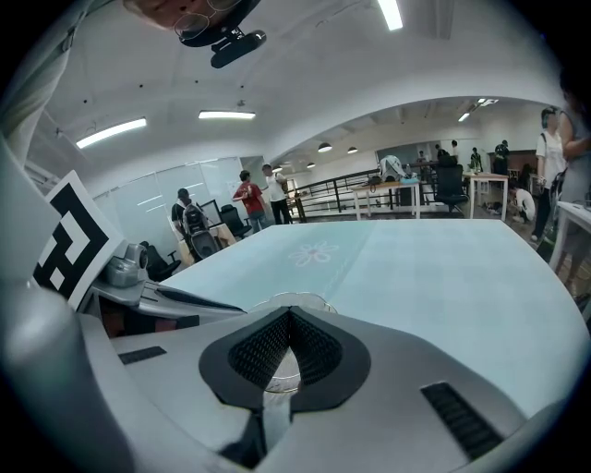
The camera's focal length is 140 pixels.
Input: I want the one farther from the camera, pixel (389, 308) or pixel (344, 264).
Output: That would be pixel (344, 264).
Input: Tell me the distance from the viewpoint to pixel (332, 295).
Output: Approximately 0.246 metres.
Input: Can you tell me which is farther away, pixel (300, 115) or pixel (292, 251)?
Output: Pixel (300, 115) is farther.
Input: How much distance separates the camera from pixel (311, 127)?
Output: Around 2.671 metres.
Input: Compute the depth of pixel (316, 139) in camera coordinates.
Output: Looks like 2.943 metres.
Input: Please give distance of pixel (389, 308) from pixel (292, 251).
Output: 0.340 metres
